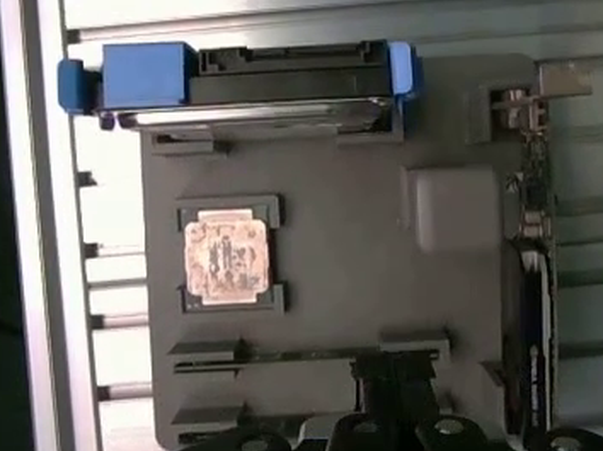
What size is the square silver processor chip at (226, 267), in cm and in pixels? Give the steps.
True size: about 4.9 cm
Edges: (226, 210), (226, 303)
Size in pixels = 303 - 210 = 93 px
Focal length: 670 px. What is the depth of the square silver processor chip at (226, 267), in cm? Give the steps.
Distance from the camera = focal length * true size / size in pixels = 670 * 4.9 / 93 = 35.3 cm
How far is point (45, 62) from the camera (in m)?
0.372
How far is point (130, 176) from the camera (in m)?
0.370
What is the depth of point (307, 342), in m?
0.362
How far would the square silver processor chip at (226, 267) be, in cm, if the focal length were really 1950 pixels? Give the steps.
Distance from the camera = focal length * true size / size in pixels = 1950 * 4.9 / 93 = 102.7 cm
